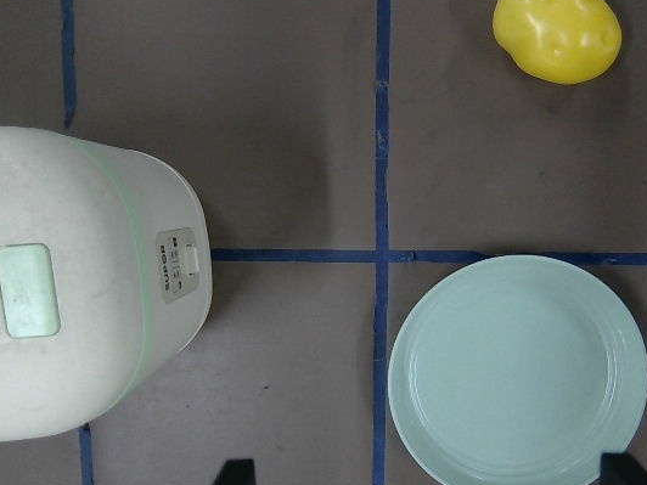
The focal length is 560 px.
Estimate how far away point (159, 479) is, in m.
0.476
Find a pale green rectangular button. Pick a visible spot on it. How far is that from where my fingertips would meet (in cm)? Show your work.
Where the fingertips would meet: at (424, 471), depth ≈ 16.0 cm
Pale green rectangular button: at (27, 281), depth ≈ 26.7 cm
Forward = object depth − fingertip depth = 26.7 − 16.0 = 10.7 cm
Right of the fingertips ≈ -18.2 cm
Down from the fingertips ≈ -5.0 cm
Total distance = √(forward² + right² + down²) = √(10.7² + (-18.2)² + (-5.0)²) = 21.7 cm
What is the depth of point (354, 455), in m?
0.470
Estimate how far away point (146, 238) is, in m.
0.308
